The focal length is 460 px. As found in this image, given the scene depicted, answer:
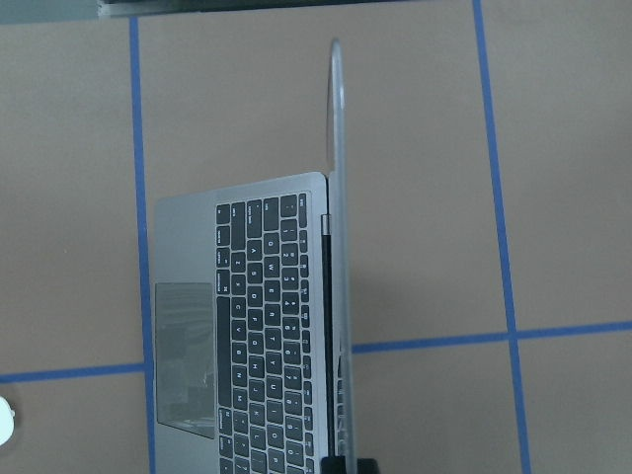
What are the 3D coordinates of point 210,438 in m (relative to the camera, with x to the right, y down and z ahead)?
(-0.087, 0.166, 0.379)

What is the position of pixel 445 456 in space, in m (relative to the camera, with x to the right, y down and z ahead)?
(0.140, 0.235, 0.495)

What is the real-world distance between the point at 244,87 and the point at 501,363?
1.378ft

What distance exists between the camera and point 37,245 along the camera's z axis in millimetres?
499

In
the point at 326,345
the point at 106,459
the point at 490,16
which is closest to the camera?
the point at 326,345

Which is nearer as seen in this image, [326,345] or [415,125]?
[326,345]

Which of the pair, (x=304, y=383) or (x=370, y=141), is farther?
(x=370, y=141)

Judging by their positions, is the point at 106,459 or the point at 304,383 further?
the point at 106,459

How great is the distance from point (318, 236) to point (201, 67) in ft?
1.03

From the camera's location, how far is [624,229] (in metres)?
0.52

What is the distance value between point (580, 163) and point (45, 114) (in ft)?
1.98

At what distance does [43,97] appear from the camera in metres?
0.51

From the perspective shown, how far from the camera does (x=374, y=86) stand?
522mm

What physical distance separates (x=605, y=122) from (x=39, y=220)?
647 mm

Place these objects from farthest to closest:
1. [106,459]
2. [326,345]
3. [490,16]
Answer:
[490,16]
[106,459]
[326,345]

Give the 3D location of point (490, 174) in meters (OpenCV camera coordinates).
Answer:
(0.197, -0.073, 0.518)

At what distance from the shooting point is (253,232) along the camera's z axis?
35.8 cm

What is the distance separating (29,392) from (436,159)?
0.51 m

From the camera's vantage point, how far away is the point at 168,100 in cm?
51.6

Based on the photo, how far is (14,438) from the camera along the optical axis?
1.587 feet

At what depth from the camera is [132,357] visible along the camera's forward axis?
0.49 meters

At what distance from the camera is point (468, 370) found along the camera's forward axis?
501mm

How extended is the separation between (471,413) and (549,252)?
0.20 meters
